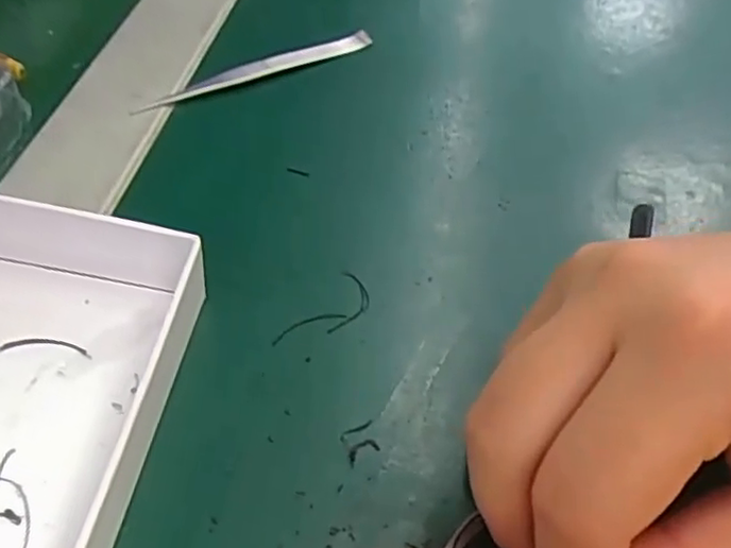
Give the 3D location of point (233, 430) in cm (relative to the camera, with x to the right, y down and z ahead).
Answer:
(-3.5, 4.2, 18.6)

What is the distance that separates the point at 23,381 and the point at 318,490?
0.276ft

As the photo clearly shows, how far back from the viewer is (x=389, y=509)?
0.176m

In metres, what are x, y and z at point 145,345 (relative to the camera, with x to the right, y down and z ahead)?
(-0.062, 0.020, 0.197)

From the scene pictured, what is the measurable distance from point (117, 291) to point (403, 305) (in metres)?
0.087

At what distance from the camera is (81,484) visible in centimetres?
17.1

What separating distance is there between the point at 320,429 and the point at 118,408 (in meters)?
0.054

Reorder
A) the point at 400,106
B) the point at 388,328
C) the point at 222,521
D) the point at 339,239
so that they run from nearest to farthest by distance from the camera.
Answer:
the point at 222,521, the point at 388,328, the point at 339,239, the point at 400,106

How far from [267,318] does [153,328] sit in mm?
33

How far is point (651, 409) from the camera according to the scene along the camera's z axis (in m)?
0.125

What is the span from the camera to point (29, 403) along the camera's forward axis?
0.183 metres

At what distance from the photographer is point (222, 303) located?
8.40 inches

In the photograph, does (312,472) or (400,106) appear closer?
(312,472)

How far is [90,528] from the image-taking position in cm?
16.6

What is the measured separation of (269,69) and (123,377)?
0.499 feet

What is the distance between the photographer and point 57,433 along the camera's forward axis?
7.03 inches

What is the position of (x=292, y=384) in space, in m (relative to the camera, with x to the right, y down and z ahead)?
(-0.021, 0.032, 0.198)

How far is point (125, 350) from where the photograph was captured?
7.70 inches

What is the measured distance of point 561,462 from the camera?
13.4 centimetres

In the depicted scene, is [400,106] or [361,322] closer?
[361,322]

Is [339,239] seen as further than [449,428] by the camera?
Yes

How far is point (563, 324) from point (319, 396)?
77 mm

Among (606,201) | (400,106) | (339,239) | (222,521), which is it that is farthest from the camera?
(606,201)
